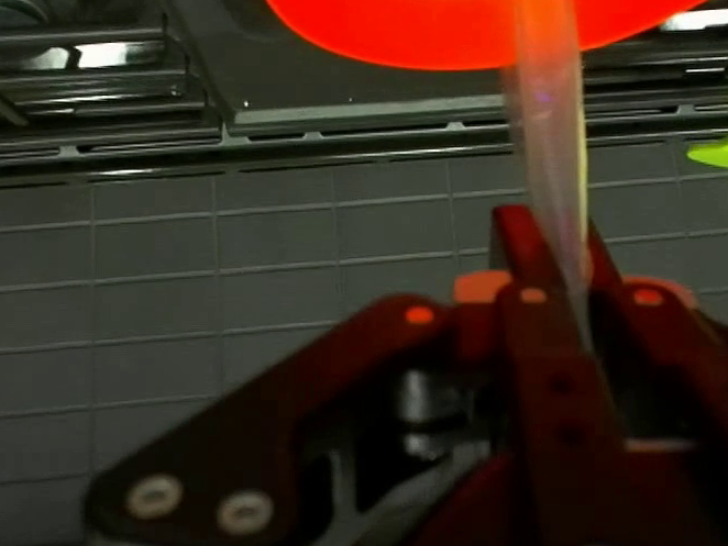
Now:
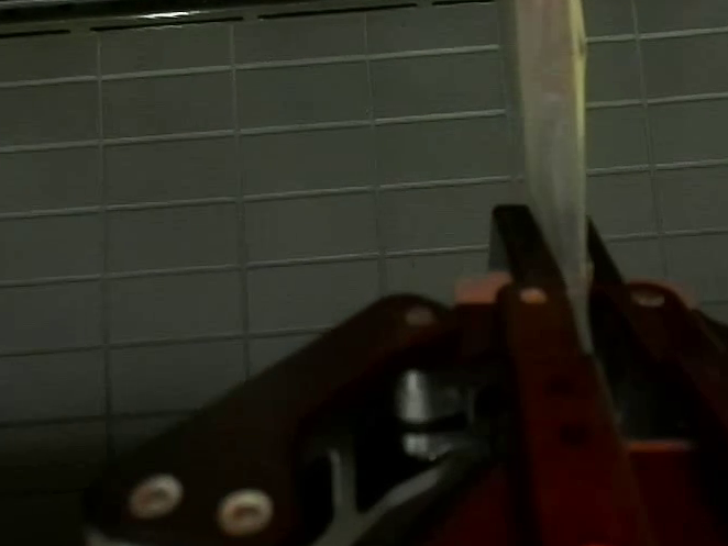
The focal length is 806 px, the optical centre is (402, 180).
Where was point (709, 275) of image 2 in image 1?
hidden
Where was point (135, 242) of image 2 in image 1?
[121, 374]
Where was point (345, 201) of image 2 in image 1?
[313, 334]
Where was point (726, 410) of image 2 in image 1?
on the gripper
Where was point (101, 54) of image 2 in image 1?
[94, 202]
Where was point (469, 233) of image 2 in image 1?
hidden
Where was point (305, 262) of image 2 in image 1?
hidden
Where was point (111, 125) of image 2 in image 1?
[102, 266]
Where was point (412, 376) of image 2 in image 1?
on the gripper
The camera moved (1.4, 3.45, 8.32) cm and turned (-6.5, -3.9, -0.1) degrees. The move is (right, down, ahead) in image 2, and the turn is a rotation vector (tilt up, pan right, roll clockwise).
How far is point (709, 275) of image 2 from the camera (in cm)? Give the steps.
In image 1: hidden, so can't triangulate
Depth by eye ≈ 56.4 cm
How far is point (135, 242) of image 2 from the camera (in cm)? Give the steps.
In image 1: (121, 374)
Lens distortion: small
Corrected for the turn = (121, 374) rotated by (6.5, 3.9, 0.1) degrees = (186, 276)
Shift in x = 186 − 135 = 51 px
Pixels from centre = 186 − 402 = -216 px
Depth = (focal length × move right − pixels from centre × move ahead) ÷ shift = (806 × 1.4 − (-216) × 8.32) ÷ 51 = (1128.4 − (-1797.12)) ÷ 51 = 2925.52 ÷ 51 = 57.4 cm
